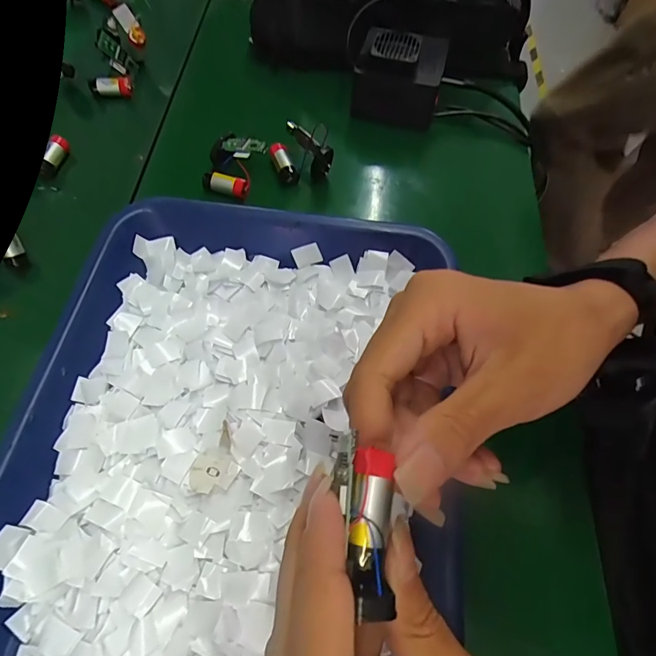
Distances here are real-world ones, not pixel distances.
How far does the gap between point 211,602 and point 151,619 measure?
1.15 inches

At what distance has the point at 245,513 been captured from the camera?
9.09 inches

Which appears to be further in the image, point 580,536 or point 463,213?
point 463,213

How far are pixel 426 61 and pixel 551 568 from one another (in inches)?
15.92

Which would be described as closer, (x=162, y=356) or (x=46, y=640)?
(x=46, y=640)

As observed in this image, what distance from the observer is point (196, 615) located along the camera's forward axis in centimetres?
20.8

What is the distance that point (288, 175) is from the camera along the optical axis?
0.358 metres

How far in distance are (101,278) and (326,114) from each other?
1.050ft

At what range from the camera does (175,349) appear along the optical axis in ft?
0.913

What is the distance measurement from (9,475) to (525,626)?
310 millimetres

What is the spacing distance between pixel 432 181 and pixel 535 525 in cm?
35.7

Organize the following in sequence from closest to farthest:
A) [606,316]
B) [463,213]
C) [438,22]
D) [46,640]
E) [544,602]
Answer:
[606,316], [46,640], [544,602], [438,22], [463,213]

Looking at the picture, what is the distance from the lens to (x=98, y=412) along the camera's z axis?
0.836 ft

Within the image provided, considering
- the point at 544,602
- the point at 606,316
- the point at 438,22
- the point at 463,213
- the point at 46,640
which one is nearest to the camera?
the point at 606,316

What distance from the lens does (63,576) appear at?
0.216 metres

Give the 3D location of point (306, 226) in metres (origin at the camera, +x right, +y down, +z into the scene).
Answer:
(-0.016, -0.074, 0.303)

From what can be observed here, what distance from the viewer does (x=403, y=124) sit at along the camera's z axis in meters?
0.402

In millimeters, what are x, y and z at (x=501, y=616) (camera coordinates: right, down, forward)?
(107, 179, 258)

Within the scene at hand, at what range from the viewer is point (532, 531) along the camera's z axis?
0.911ft

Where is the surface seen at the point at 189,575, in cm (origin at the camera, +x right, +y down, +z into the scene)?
(-7.2, 12.9, 21.7)

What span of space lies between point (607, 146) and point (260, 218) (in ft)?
2.448

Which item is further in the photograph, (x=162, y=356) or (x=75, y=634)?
(x=162, y=356)

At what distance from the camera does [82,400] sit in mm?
257
